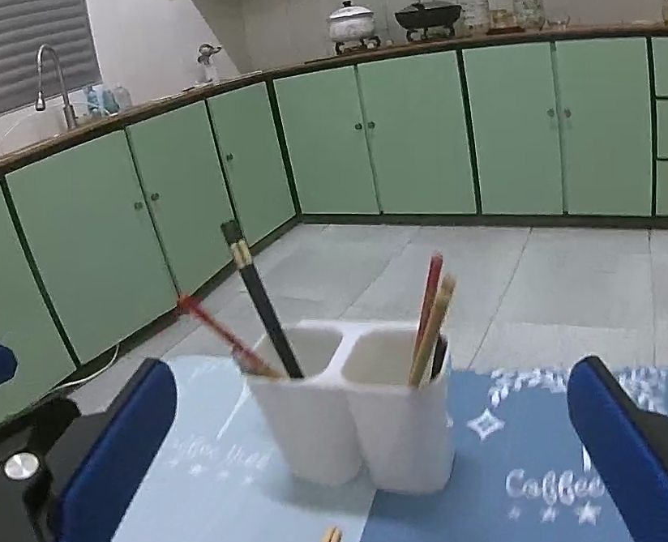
The camera is separated from pixel <642, 248> by 1.56 m.
Measured from the camera, pixel <313, 32> is 2.55 m away.
Of pixel <151, 508> and pixel <551, 313>, the one sitting further away is pixel <551, 313>.
Pixel <104, 74> sits 2.05 m from the camera.
Measured from the camera, the farther of pixel <162, 347> and pixel <308, 404> is pixel <162, 347>.
distance from pixel <151, 508> to pixel <642, 248> is roughly 1.75 m
Between pixel <551, 313> and pixel <104, 74>, the distance is 2.14 m.
